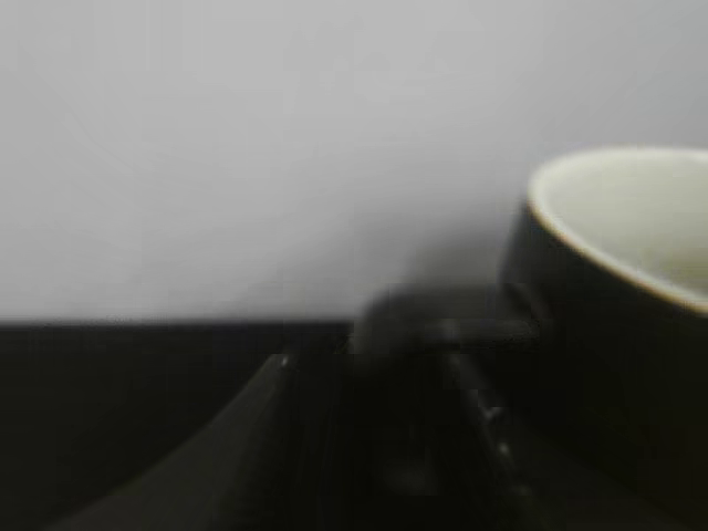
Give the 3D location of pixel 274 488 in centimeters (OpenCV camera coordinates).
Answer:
(-1.4, 4.2, 9.5)

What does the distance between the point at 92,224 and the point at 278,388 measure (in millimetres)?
176

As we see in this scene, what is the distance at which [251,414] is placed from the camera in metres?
0.09

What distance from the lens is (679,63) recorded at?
0.23 metres

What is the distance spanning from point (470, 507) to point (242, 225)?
0.18 m

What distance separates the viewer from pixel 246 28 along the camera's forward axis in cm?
20.5

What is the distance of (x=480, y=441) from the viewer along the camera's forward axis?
0.08m

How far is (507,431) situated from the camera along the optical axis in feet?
0.28

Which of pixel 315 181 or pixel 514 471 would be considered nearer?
pixel 514 471

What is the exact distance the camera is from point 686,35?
0.734ft

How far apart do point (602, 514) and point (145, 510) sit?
0.173 feet

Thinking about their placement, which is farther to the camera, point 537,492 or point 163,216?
point 163,216

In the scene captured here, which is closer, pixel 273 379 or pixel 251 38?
pixel 273 379

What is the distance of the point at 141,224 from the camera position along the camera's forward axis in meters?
0.24

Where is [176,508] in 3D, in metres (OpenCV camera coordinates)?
(-0.021, 0.031, 0.065)

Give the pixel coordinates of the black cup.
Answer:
[620,333]

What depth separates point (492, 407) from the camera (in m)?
0.09

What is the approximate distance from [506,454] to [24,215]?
0.23 metres
